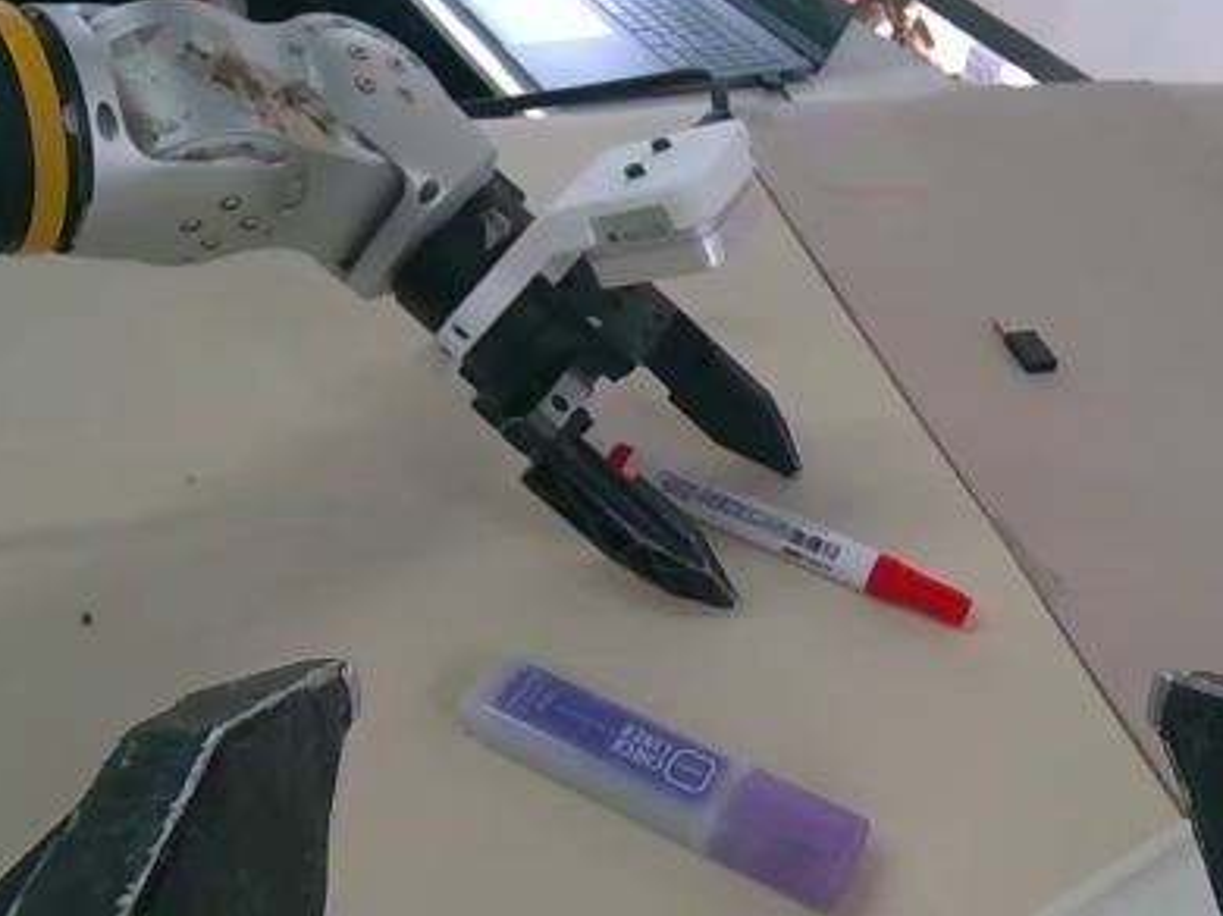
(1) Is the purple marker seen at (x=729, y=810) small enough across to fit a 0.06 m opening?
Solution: Yes
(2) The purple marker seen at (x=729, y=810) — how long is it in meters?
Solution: 0.11 m
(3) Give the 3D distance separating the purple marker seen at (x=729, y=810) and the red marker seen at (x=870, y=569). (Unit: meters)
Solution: 0.11 m
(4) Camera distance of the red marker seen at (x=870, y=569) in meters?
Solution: 0.38 m
